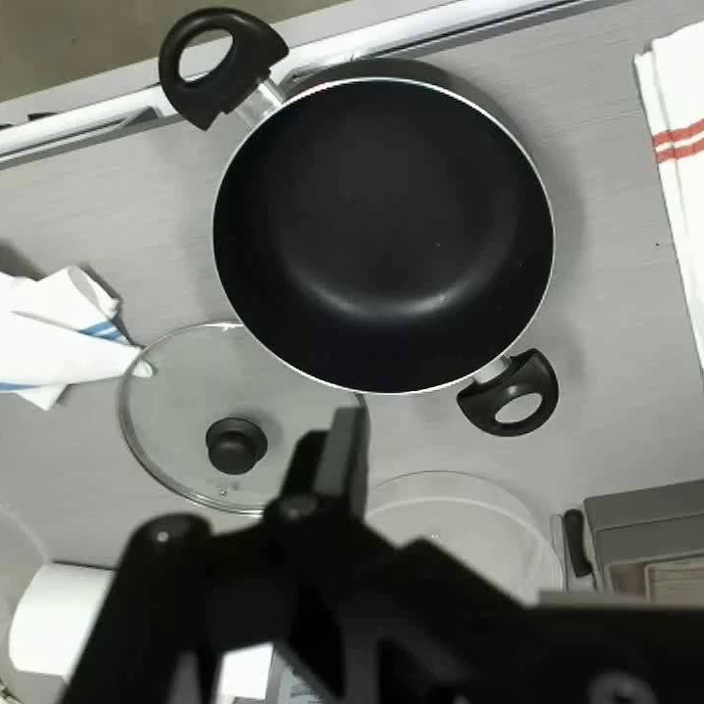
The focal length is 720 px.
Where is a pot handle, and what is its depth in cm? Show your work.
Pixel: (530, 377)
Endpoints: (475, 425), (555, 372)
Size in the image = √((555 - 475)² + (425 - 372)²) = 96 px
Actual size ≈ 7.8 cm
Depth = focal length × actual size / size in the image = 720 × 7.8 / 96 = 58.5 cm
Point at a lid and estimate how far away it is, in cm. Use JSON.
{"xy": [222, 409], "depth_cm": 71.5}
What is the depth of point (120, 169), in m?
0.59
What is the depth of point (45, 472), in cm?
76.6
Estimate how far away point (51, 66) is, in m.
1.44
